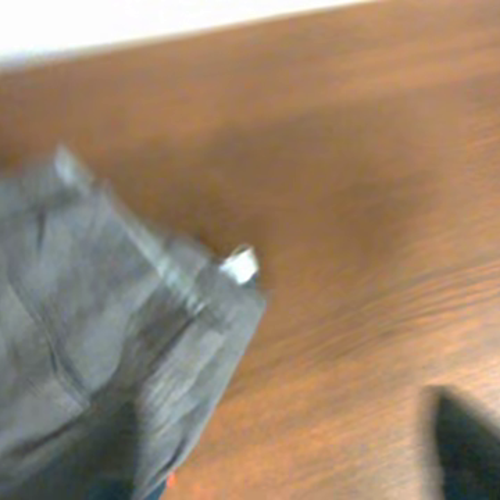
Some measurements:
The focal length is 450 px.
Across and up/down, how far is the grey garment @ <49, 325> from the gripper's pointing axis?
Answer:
178 mm to the left; 123 mm down
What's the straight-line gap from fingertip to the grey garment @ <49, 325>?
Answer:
around 296 mm
